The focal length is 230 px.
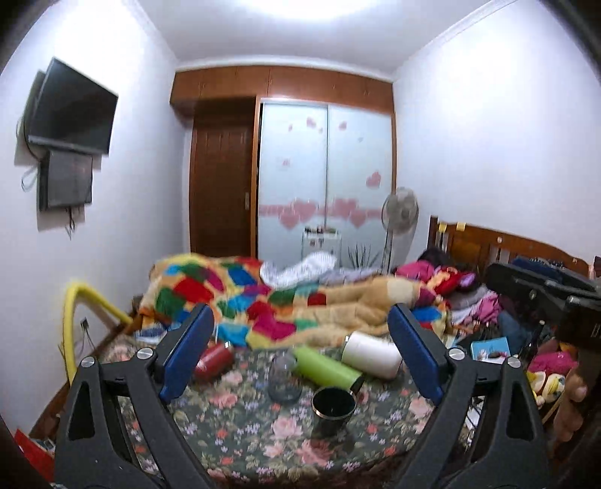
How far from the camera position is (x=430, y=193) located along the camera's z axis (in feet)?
5.96

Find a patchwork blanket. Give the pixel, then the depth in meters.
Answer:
[285, 301], 1.009 meters

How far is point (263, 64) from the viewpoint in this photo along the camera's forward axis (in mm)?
2001

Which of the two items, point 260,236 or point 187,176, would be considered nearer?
point 260,236

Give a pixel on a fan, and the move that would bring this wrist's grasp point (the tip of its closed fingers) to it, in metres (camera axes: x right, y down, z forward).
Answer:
(400, 214), offset (0.896, -0.287, 1.820)

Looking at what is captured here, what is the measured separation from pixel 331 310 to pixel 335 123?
207.9 cm

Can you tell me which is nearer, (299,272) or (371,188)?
(299,272)

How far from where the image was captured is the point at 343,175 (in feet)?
7.80

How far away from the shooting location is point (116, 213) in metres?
1.32

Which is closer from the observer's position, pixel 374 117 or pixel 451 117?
pixel 451 117

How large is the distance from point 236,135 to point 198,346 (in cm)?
312.1

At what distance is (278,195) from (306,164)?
1.447ft

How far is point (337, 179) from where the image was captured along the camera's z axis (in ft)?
7.81

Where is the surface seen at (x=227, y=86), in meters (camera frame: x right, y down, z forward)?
(-0.800, -1.695, 2.010)

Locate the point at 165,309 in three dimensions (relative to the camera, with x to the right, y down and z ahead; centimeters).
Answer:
(-55.3, 27.2, 79.7)

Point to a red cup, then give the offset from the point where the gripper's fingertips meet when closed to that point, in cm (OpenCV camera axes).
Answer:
(213, 360), offset (-19.7, 22.9, 31.3)

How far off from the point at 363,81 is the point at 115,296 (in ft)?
10.66

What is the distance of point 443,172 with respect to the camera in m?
1.59

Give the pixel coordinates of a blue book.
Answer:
(490, 347)

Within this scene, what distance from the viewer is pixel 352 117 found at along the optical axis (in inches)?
88.90

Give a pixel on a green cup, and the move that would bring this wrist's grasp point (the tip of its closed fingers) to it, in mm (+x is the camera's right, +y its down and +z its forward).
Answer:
(324, 367), offset (49, 226, 301)

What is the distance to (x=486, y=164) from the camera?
1.09 m

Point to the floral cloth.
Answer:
(244, 443)
